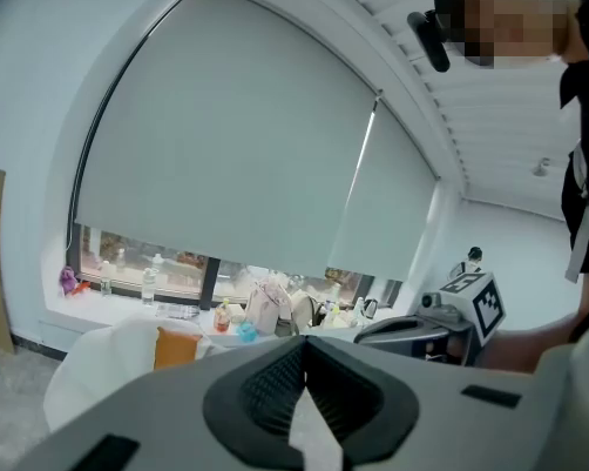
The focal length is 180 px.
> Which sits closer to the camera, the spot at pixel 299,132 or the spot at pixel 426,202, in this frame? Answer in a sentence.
The closer one is the spot at pixel 299,132.
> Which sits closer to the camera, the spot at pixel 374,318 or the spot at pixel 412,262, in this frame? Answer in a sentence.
The closer one is the spot at pixel 374,318.
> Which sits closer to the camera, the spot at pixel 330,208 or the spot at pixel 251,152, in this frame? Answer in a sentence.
The closer one is the spot at pixel 251,152.
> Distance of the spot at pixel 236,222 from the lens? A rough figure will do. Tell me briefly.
Depth: 1.1 metres.
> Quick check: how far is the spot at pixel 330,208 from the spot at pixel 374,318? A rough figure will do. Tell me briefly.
Approximately 1.5 metres.
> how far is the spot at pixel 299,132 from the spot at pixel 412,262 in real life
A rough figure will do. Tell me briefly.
Looks like 2.3 metres.
